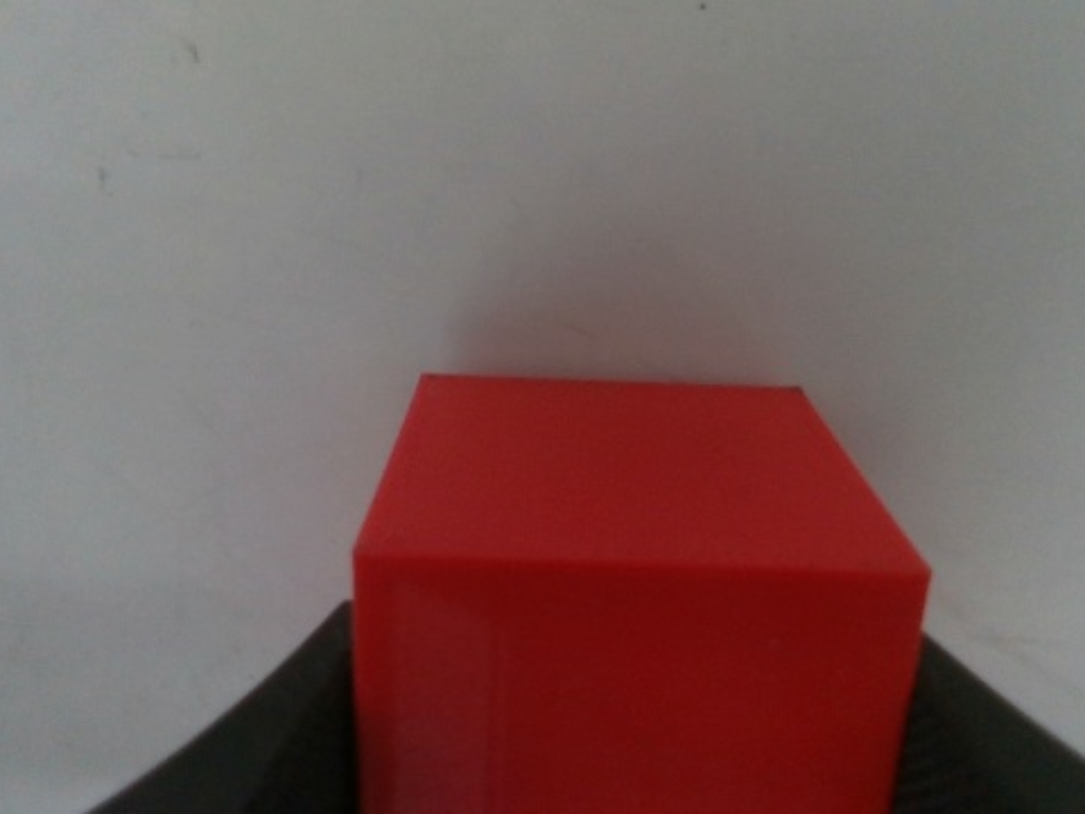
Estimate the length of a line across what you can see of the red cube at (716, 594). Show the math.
Actual size ≈ 5.2 cm
Edge pixels: (356, 594), (925, 594)
Size in the image = 925 − 356 = 569 px
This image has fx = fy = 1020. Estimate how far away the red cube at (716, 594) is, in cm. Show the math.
Distance from the camera = focal length × actual size / size in the image = 1020 × 5.2 / 569 = 9.3 cm
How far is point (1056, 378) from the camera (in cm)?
13.8
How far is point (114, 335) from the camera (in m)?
0.144
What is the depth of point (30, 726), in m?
0.164
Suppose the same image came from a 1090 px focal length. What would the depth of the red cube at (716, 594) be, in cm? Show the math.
Distance from the camera = focal length × actual size / size in the image = 1090 × 5.2 / 569 = 10.0 cm
